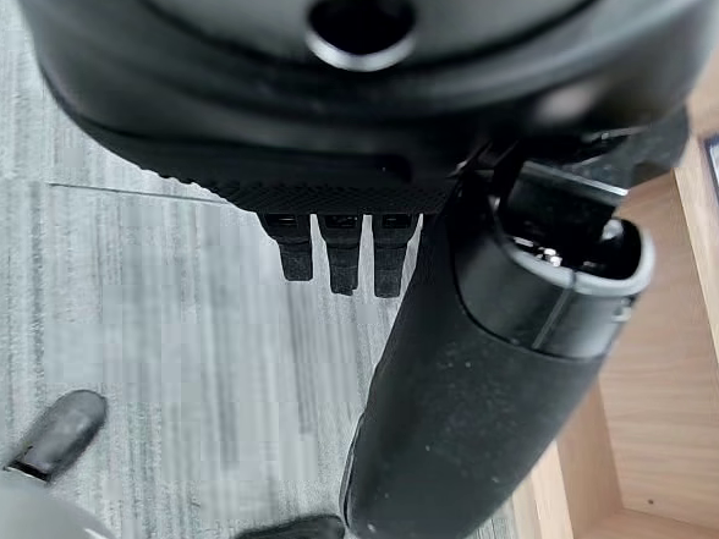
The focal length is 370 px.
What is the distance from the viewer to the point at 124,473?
51.6 centimetres

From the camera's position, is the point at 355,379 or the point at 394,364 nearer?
the point at 394,364

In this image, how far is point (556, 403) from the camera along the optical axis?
0.186 ft

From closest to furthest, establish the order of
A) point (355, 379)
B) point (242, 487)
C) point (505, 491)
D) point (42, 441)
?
point (505, 491) < point (42, 441) < point (242, 487) < point (355, 379)

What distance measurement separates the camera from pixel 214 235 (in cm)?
63.8

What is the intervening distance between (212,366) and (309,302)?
0.646 feet

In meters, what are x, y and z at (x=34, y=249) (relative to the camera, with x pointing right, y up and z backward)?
(-0.437, 0.026, -0.520)

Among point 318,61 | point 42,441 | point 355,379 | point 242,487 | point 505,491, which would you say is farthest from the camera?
point 355,379

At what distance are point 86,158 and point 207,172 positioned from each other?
2.129 ft

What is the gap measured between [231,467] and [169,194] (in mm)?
442

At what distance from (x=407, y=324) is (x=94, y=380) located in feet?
1.98

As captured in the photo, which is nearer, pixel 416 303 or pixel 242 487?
pixel 416 303

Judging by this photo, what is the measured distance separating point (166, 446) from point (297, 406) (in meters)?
0.20

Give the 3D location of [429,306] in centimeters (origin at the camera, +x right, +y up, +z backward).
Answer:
(1.2, -0.6, -6.1)

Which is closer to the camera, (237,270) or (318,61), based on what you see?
(318,61)

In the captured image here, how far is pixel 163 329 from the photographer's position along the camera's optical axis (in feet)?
1.88

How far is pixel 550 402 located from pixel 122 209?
2.161 feet

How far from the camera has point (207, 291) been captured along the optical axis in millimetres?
613

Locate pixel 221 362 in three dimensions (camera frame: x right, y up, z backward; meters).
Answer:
(-0.219, -0.149, -0.602)

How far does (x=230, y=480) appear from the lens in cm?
57.5

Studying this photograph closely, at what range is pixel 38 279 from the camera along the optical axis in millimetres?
515

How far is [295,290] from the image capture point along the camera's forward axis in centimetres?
68.8

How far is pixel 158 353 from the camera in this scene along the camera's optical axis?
562mm
